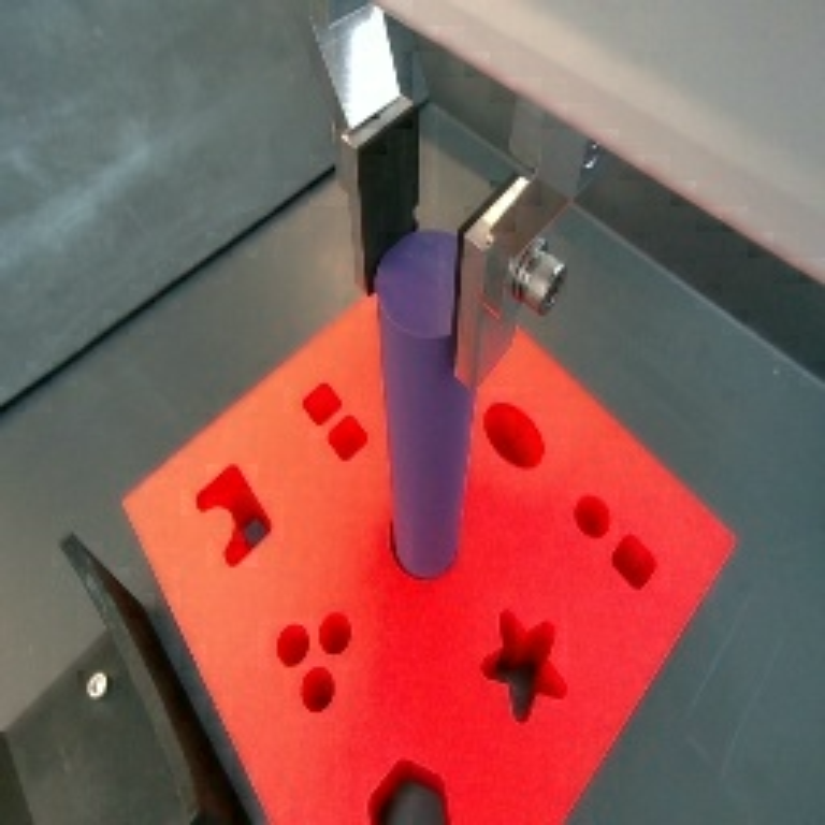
Operator: Direction in the image for moving the long purple cylinder to the red block @ (339, 678)? Answer up or down.
Robot: down
Operator: Depth from the camera, the long purple cylinder as reference: is the red block @ (339, 678) farther or closer?
Robot: farther
Operator: In terms of width, is the long purple cylinder smaller than 0.053 meters? (Y/N)
Robot: Y
